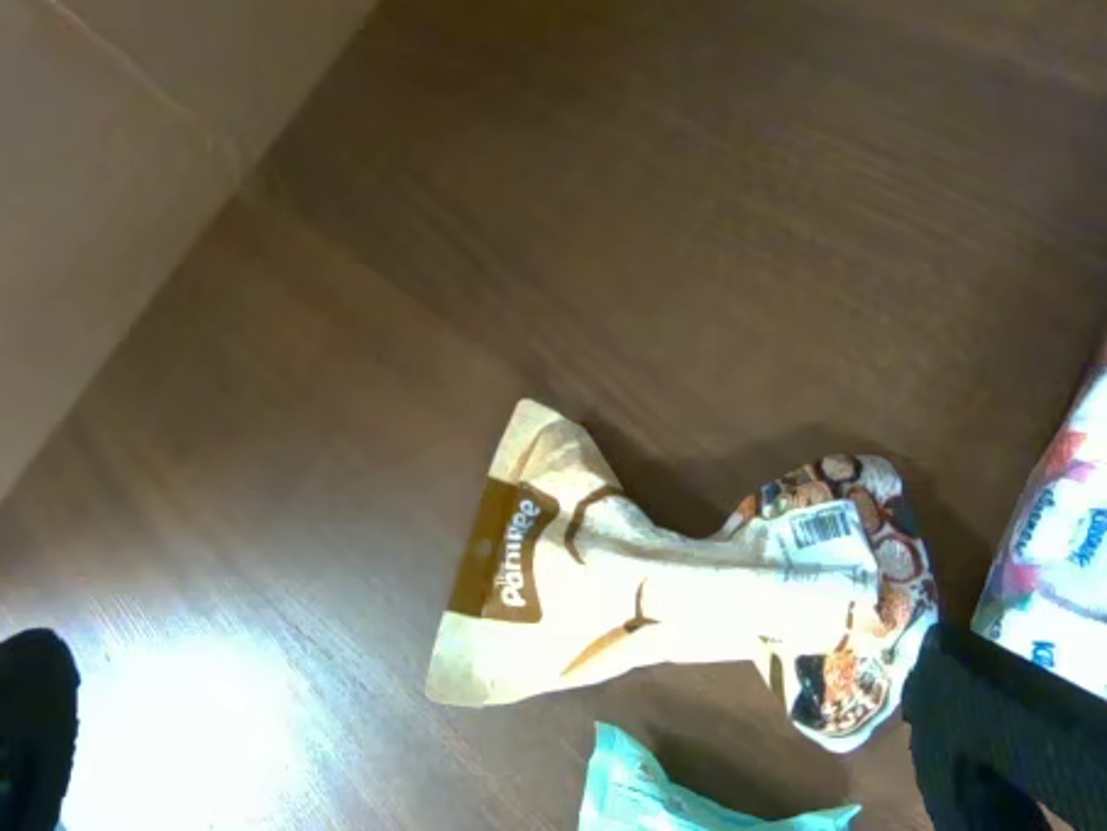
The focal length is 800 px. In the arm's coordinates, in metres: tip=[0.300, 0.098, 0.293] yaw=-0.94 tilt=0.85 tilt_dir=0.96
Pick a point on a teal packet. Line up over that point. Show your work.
Teal packet: at (639, 795)
Where the gripper would land: (742, 669)
Gap right in the picture ≈ -0.044 m
Gap up in the picture ≈ -0.051 m
Picture right, in the arm's axes = (cos(yaw), sin(yaw)) = (cos(-0.94), sin(-0.94)) = (0.590, -0.808)
Picture up, in the arm's axes = (-sin(yaw), cos(yaw)) = (0.808, 0.590)
Move = gap right · picture right + gap up · picture up = -0.044 · (0.590, -0.808) + (-0.051) · (0.808, 0.590) = (-0.067, 0.005) m
Target = tip + move = (0.300, 0.098) + (-0.067, 0.005) = (0.233, 0.103) m
Distance to move = √((-0.067)² + 0.005²) = 0.067 m
Lined up before the move (within 0.02 m)? 0.067 ≥ 0.02, so no
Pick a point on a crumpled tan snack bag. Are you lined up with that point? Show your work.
Crumpled tan snack bag: at (656, 592)
Where the gripper would land: (742, 669)
Gap right in the picture ≈ -0.032 m
Gap up in the picture ≈ 0.032 m
Picture right, in the arm's axes = (cos(yaw), sin(yaw)) = (cos(-0.94), sin(-0.94)) = (0.590, -0.808)
Picture up, in the arm's axes = (-sin(yaw), cos(yaw)) = (0.808, 0.590)
Move = gap right · picture right + gap up · picture up = -0.032 · (0.590, -0.808) + 0.032 · (0.808, 0.590) = (0.007, 0.045) m
Target = tip + move = (0.300, 0.098) + (0.007, 0.045) = (0.307, 0.143) m
Distance to move = √(0.007² + 0.045²) = 0.046 m
Lined up (within 0.02 m)? 0.046 ≥ 0.02, so no
